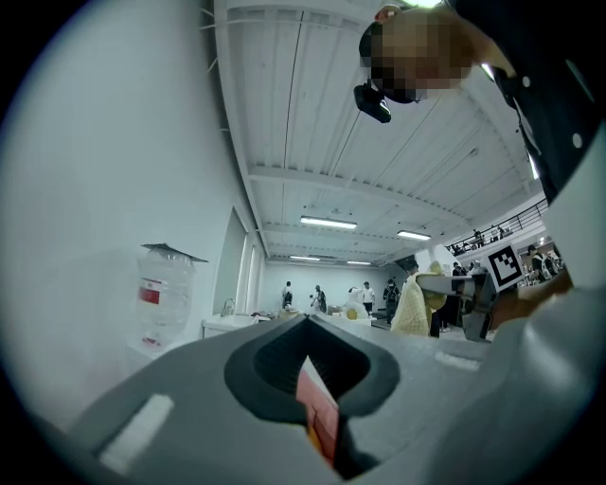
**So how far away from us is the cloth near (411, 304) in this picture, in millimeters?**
About 205 mm

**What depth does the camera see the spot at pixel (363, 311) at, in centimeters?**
About 335.4 cm

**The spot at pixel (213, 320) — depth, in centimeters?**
About 130.1 cm

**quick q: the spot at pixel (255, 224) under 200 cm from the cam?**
No

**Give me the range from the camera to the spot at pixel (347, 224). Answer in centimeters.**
About 278.0 cm

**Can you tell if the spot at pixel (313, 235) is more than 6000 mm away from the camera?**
No

